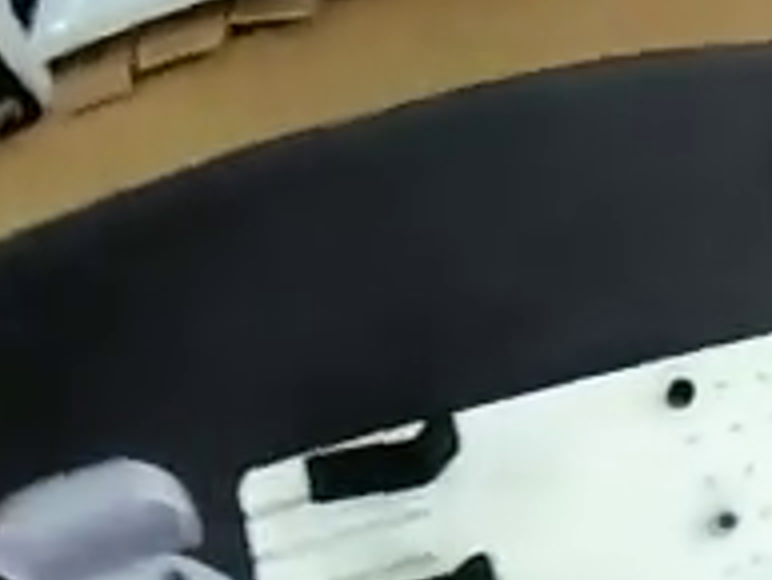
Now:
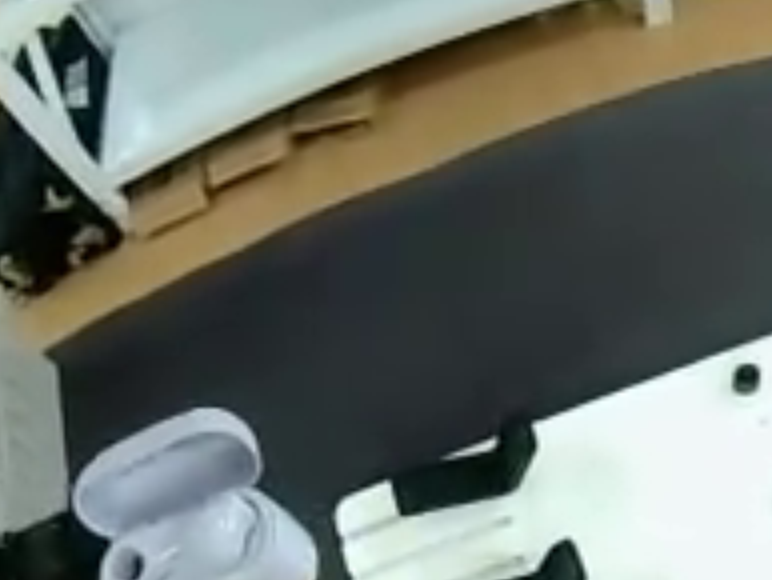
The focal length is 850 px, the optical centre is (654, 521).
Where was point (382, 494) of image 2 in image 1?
[292, 471]
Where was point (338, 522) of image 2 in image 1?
[243, 495]
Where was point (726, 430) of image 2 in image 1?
[654, 443]
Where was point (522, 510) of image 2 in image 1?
[438, 503]
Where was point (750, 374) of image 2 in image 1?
[684, 387]
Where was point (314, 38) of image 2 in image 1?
out of view
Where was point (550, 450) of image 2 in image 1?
[472, 445]
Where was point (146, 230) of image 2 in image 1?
[66, 107]
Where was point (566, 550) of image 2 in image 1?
[481, 563]
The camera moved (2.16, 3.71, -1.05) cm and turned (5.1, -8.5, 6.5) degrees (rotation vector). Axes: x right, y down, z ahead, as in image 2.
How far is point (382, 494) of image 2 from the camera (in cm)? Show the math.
In image 1: (292, 471)
Lens distortion: too large to triangulate
Depth ≈ 37.7 cm
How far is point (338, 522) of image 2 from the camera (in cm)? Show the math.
In image 1: (243, 495)
Lens distortion: too large to triangulate
Depth ≈ 37.4 cm
